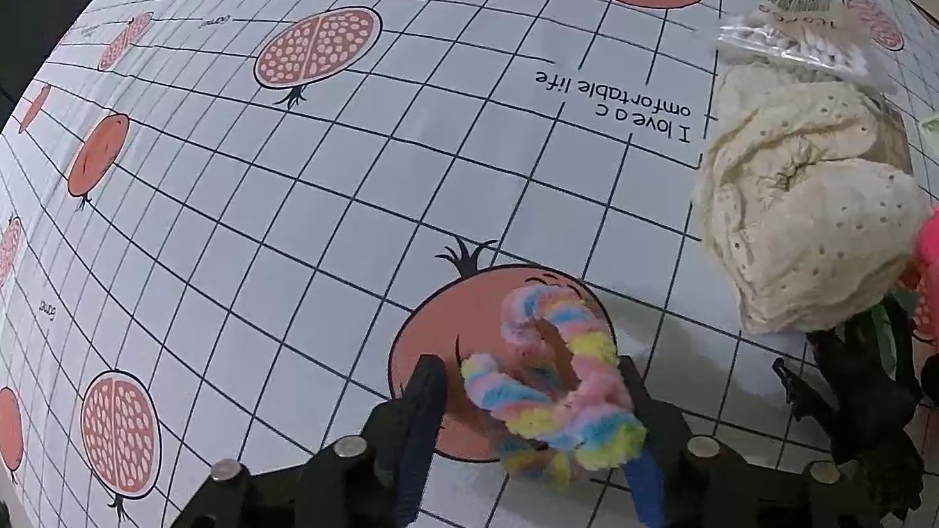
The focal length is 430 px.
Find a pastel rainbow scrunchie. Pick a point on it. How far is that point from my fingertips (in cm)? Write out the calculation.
Where the fingertips would meet: pixel (521, 370), depth ≈ 13.1 cm
Pastel rainbow scrunchie: pixel (591, 421), depth ≈ 8.4 cm
Ahead = object depth − fingertip depth = 8.4 − 13.1 = -4.7 cm
Right of the fingertips ≈ 1.5 cm
Down from the fingertips ≈ -0.1 cm
Total distance = √(ahead² + right² + down²) = √((-4.7)² + 1.5² + (-0.1)²) = 4.9 cm
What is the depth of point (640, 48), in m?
0.18
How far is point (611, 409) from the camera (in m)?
0.09
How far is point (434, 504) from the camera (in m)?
0.11
